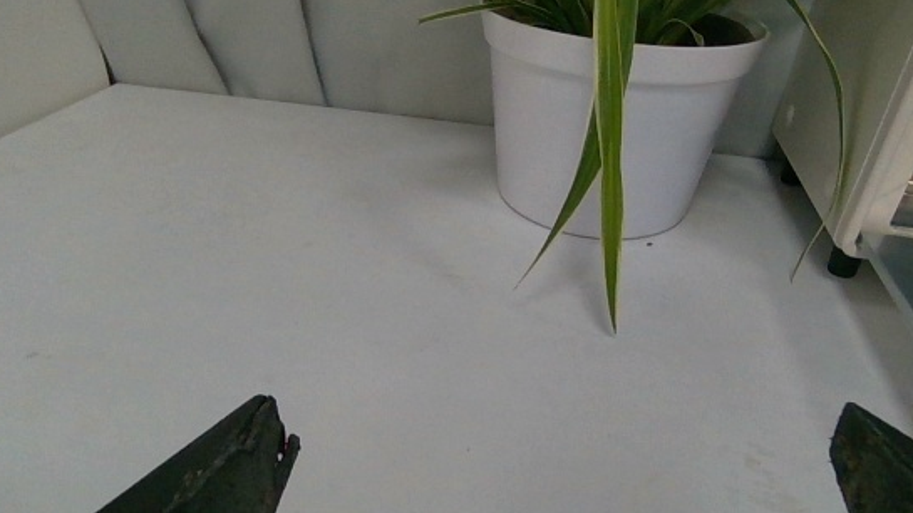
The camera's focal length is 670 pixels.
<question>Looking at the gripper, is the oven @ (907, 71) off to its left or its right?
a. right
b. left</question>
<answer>a</answer>
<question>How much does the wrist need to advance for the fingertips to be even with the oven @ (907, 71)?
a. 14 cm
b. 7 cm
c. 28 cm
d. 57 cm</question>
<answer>c</answer>
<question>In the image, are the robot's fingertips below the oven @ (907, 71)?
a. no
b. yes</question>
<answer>b</answer>
